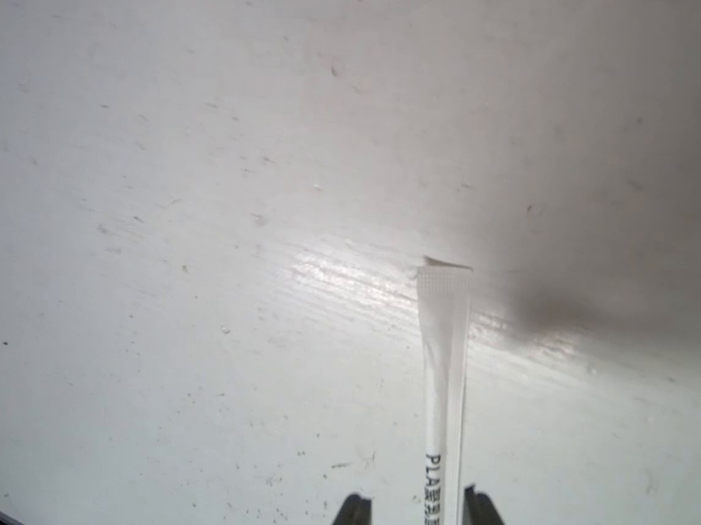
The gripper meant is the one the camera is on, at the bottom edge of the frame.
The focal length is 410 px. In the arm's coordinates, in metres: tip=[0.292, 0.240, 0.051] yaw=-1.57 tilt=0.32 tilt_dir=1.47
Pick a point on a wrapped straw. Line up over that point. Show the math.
Wrapped straw: at (443, 362)
Where the gripper would land: (456, 396)
Error right in the image ≈ -0.005 m
Error up in the image ≈ 0.011 m
Image right, in the arm's axes = (cos(yaw), sin(yaw)) = (cos(-1.57), sin(-1.57)) = (0.001, -1.000)
Image up, in the arm's axes = (-sin(yaw), cos(yaw)) = (1.000, 0.001)
Move = error right × image right + error up × image up = -0.005 × (0.001, -1.000) + 0.011 × (1.000, 0.001) = (0.011, 0.005) m
Target = tip + move = (0.292, 0.240) + (0.011, 0.005) = (0.303, 0.245) m
Length of the move = √(0.011² + 0.005²) = 0.012 m
Lined up before moving (within 0.02 m)? 0.012 < 0.02, so yes
